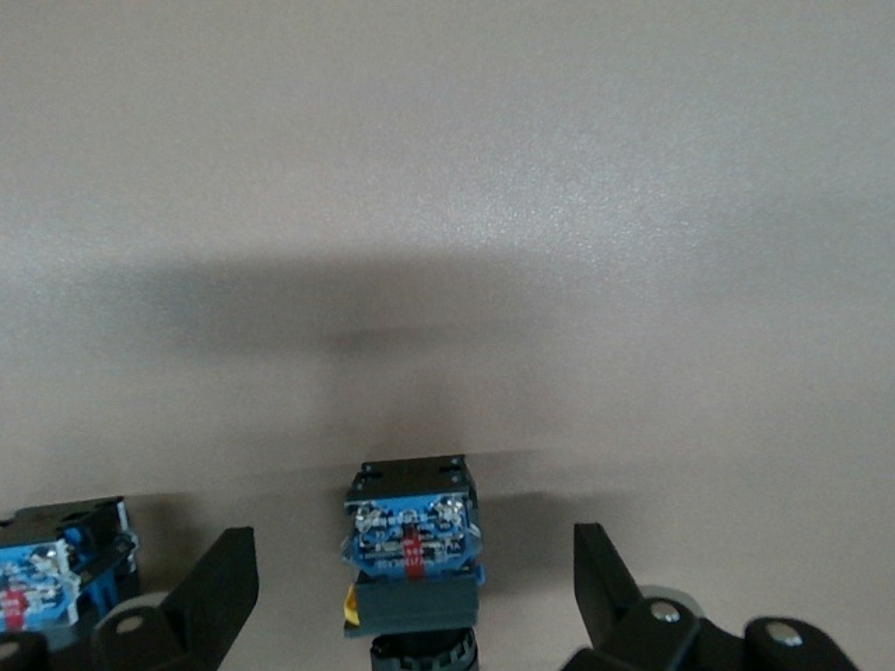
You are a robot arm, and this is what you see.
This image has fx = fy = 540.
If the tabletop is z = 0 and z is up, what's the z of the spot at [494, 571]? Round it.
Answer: Approximately 0 centimeters
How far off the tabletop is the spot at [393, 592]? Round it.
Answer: Approximately 3 centimeters
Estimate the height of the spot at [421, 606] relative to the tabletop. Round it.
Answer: Approximately 3 centimeters
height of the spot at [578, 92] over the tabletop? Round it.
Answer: Approximately 0 centimeters
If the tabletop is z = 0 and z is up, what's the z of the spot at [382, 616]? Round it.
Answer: Approximately 3 centimeters
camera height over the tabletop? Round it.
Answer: Approximately 16 centimeters
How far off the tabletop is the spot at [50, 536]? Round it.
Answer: Approximately 2 centimeters
